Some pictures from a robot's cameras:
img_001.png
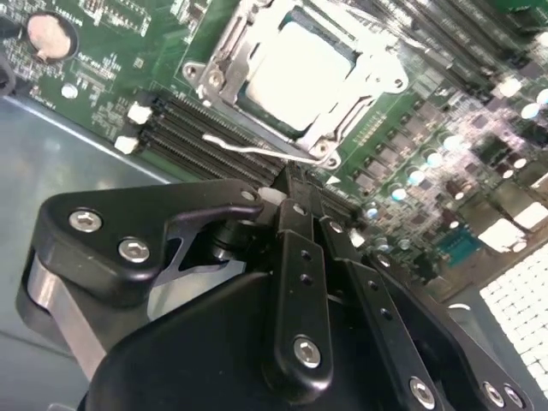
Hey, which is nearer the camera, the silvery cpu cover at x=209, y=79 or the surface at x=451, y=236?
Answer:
The silvery cpu cover at x=209, y=79.
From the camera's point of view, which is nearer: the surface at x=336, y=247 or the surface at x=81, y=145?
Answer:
The surface at x=336, y=247.
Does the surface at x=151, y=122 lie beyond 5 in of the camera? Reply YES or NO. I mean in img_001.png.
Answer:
YES.
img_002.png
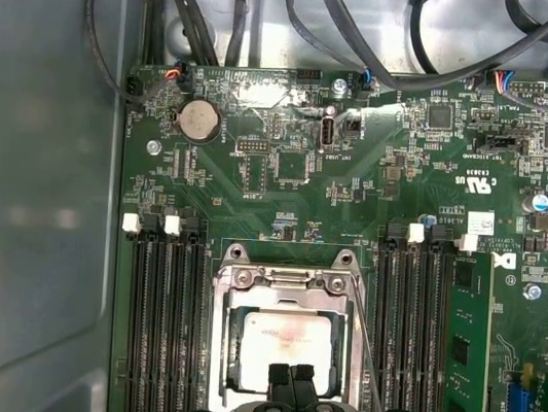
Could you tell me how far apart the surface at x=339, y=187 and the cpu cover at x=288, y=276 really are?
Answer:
2.1 in.
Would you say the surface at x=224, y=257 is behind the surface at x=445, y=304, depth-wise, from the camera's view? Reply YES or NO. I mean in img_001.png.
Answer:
NO.
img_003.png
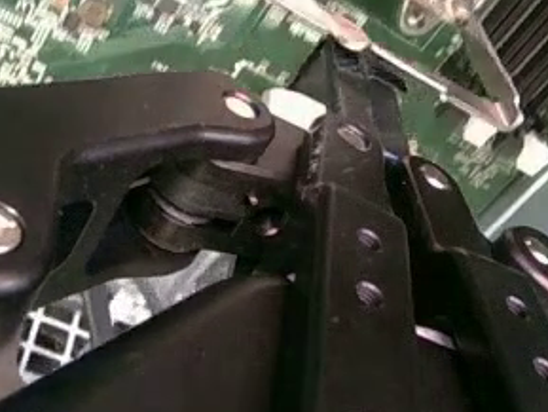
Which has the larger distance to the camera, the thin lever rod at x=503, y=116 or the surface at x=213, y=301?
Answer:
The thin lever rod at x=503, y=116.
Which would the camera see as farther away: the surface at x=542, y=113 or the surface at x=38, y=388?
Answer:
The surface at x=542, y=113.
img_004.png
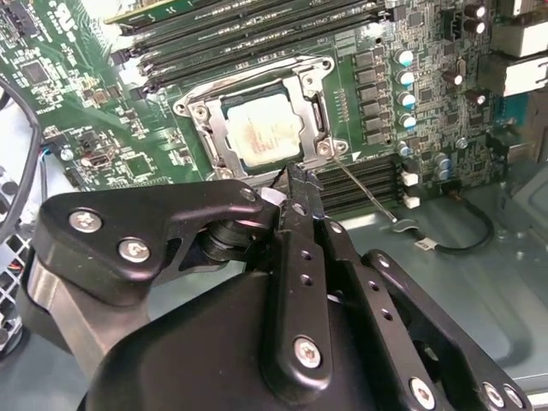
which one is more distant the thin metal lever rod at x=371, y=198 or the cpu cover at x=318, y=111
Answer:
The thin metal lever rod.
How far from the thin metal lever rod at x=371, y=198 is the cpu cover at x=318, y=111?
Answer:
3.2 in.
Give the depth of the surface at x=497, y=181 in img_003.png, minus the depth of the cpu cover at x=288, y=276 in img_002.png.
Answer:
1.7 in.
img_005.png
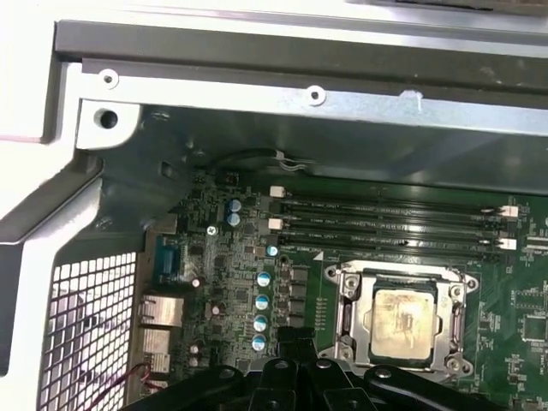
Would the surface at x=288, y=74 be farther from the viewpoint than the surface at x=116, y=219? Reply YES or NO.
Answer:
NO.
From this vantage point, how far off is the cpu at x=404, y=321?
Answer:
8.5 in.
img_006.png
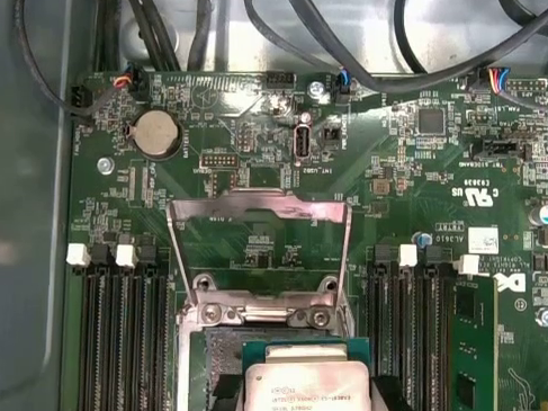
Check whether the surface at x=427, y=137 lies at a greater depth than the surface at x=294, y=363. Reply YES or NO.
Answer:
YES.
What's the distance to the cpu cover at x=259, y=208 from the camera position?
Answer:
7.8 in.
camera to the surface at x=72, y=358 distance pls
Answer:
7.6 in.
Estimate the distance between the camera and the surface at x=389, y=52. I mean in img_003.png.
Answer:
8.3 in.
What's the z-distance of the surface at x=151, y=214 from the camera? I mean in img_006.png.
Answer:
7.9 in.
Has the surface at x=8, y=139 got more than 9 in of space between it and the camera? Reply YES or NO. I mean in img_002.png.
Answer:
NO.
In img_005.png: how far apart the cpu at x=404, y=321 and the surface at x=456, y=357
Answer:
1.7 in.
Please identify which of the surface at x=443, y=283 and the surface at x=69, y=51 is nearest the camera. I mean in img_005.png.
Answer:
The surface at x=69, y=51.
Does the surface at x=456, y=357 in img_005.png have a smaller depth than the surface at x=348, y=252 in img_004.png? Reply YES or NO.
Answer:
NO.
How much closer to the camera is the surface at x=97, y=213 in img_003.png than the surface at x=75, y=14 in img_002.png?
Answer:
2.8 in.
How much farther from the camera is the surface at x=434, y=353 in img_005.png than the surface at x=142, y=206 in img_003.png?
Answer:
4.2 in.
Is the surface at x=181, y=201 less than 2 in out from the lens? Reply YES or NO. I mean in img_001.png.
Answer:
NO.
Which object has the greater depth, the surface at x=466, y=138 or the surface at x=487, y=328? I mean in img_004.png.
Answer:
The surface at x=466, y=138.
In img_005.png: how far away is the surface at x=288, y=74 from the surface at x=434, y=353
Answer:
8.3 in.
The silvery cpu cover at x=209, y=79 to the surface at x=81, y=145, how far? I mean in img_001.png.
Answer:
3.3 in.
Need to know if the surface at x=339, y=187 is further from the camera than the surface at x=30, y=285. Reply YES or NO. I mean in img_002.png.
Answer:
YES.
